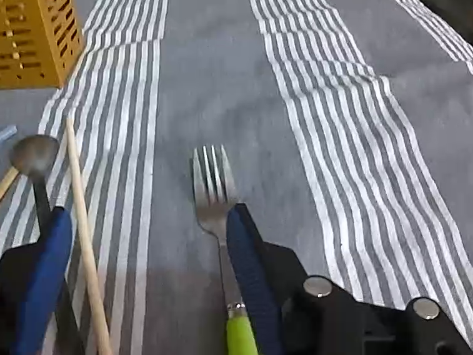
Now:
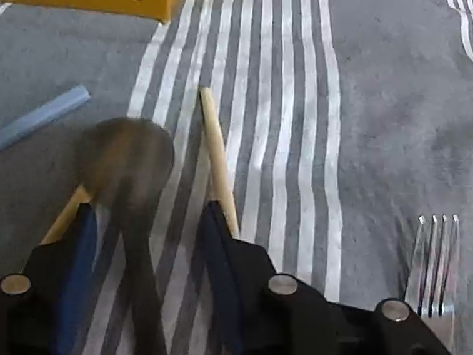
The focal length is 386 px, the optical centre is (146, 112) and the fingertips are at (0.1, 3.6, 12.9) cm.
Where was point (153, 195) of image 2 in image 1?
[48, 167]
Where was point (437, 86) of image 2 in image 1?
[232, 85]
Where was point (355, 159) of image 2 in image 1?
[165, 134]
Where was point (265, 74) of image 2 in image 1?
[113, 103]
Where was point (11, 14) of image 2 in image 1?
out of view
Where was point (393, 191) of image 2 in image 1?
[188, 145]
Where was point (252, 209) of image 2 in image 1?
[101, 166]
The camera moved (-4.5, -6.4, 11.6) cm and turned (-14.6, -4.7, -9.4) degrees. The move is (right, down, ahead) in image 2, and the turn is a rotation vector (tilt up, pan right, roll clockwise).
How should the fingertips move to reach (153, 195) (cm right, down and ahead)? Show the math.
Match in image 1: (48, 167)
Lens distortion: small
Corrected for the turn = (48, 167) rotated by (14.6, 4.7, 9.4) degrees = (82, 54)
Disparity in y = 54 - 195 = -141 px
Pixels from centre = 54 - 112 = -58 px
Depth = (focal length · move down - pixels from centre · move ahead) / disparity = (386 · (-6.4) - (-58) · 11.6) / (-141) = (-2470.4 - (-672.8)) / (-141) = -1797.6 / (-141) = 12.7 cm
Right of the camera = (x - centre x) · depth / focal length = (153 - 146) · 12.7 / 386 = 0.2 cm
Down from the camera = (y - centre y) · depth / focal length = (195 - 112) · 12.7 / 386 = 2.7 cm
Offset = (right, down, depth) - fingertips = (0.2, 2.7, 12.7) - (0.1, 3.6, 12.9) = (0.1, -0.9, -0.2) cm
If I closed now, would that point be between the fingertips? yes
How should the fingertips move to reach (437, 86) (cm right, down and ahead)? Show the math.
Match in image 1: (232, 85)
Lens distortion: too large to triangulate
Depth ≈ 14.5 cm
Right of the camera ≈ 13.9 cm
Down from the camera ≈ -1.3 cm
Offset = (right, down, depth) - fingertips = (13.9, -1.3, 14.5) - (0.1, 3.6, 12.9) = (13.8, -4.9, 1.6) cm
If I closed now, would that point be between the fingertips? no
